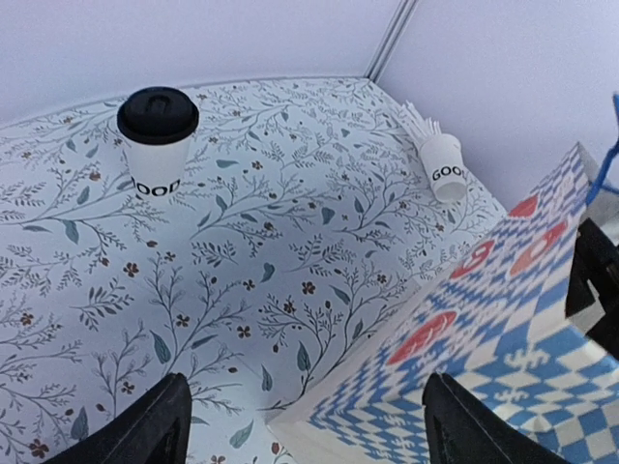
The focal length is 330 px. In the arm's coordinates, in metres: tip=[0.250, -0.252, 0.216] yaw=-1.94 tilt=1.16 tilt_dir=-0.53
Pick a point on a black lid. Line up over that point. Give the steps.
Black lid: at (158, 115)
Going straight down, the gripper lands at: (226, 430)
Error right in the picture ≈ -0.122 m
Error up in the picture ≈ 0.253 m
Picture right, in the arm's axes = (cos(yaw), sin(yaw)) = (cos(-1.94), sin(-1.94)) = (-0.361, -0.933)
Picture up, in the arm's axes = (-sin(yaw), cos(yaw)) = (0.933, -0.361)
Move = error right · picture right + error up · picture up = -0.122 · (-0.361, -0.933) + 0.253 · (0.933, -0.361) = (0.280, 0.022) m
Target = tip + move = (0.250, -0.252) + (0.280, 0.022) = (0.530, -0.230) m
Length of the move = √(0.280² + 0.022²) = 0.281 m
Lined up already (within 0.02 m)? 0.281 ≥ 0.02, so no
